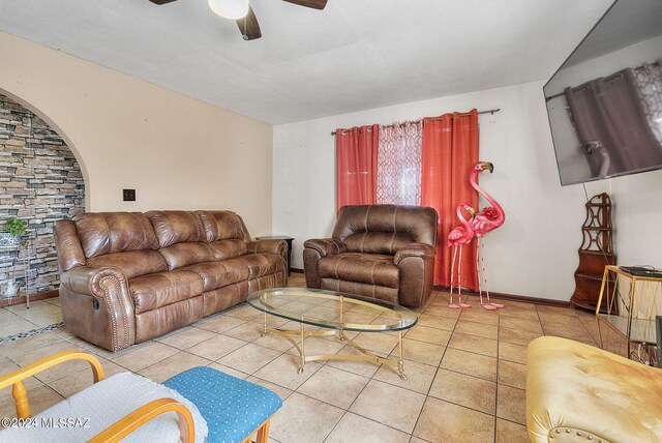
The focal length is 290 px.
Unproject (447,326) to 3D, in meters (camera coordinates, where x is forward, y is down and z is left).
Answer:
(2.49, 0.91, -1.01)

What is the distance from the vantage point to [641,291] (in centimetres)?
195

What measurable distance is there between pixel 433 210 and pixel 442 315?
46.0 inches

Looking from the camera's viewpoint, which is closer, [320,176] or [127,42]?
[127,42]

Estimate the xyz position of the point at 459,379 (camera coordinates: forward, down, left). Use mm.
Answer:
(1703, 936, -764)

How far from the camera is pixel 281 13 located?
1.97m

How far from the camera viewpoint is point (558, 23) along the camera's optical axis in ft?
6.89

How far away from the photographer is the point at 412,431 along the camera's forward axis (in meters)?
1.31

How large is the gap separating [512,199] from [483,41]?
1679 millimetres

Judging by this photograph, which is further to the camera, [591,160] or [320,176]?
[320,176]

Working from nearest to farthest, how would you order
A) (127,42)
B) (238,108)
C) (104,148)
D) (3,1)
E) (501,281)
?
1. (3,1)
2. (127,42)
3. (104,148)
4. (501,281)
5. (238,108)

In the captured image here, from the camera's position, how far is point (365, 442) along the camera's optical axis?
124cm

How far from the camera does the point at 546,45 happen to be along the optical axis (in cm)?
238

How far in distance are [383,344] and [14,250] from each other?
3.96m

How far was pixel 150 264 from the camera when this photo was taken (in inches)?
99.8

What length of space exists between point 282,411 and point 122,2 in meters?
2.67

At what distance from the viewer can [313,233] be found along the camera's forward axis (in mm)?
4473

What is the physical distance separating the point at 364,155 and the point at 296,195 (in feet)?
4.32

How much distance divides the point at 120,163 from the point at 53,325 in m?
1.57

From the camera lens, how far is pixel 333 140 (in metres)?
4.25

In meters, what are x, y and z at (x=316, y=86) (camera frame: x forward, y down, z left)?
(3.20, -1.50, 0.17)

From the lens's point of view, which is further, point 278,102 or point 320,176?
point 320,176

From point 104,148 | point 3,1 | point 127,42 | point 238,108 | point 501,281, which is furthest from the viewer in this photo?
point 238,108
